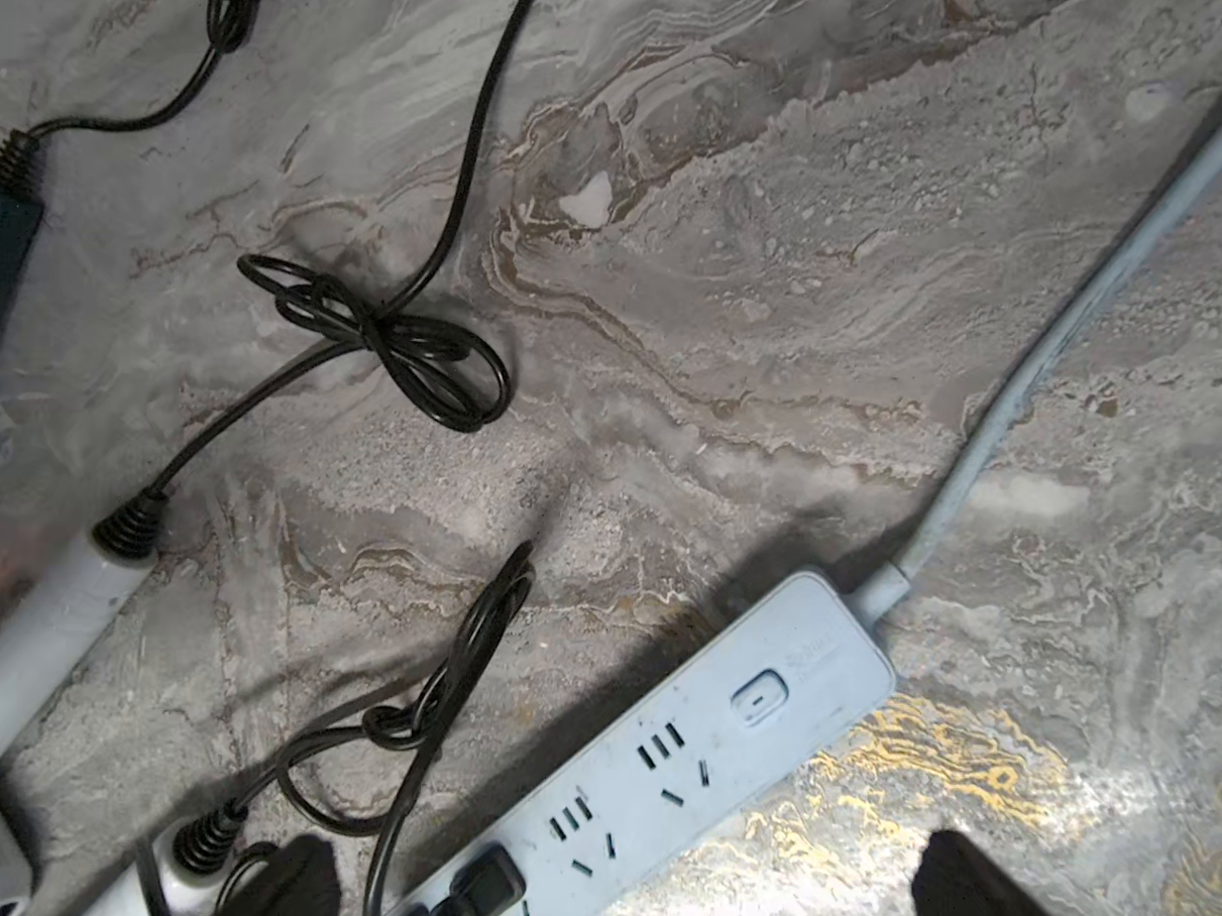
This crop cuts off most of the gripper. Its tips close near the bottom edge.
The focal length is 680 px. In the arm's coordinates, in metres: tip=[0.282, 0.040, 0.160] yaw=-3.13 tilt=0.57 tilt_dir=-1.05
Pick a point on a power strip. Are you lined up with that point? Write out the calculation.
Power strip: at (787, 680)
Going straight down, the gripper lands at: (754, 675)
Error right in the image ≈ 0.009 m
Error up in the image ≈ -0.001 m
Image right, in the arm's axes = (cos(yaw), sin(yaw)) = (cos(-3.13), sin(-3.13)) = (-1.000, -0.012)
Image up, in the arm's axes = (-sin(yaw), cos(yaw)) = (0.012, -1.000)
Move = error right · image right + error up · image up = 0.009 · (-1.000, -0.012) + (-0.001) · (0.012, -1.000) = (-0.009, 0.001) m
Goal = tip + move = (0.282, 0.040) + (-0.009, 0.001) = (0.273, 0.041) m
Distance to move = √((-0.009)² + 0.001²) = 0.009 m
Lined up (within 0.02 m)? 0.009 < 0.02, so yes
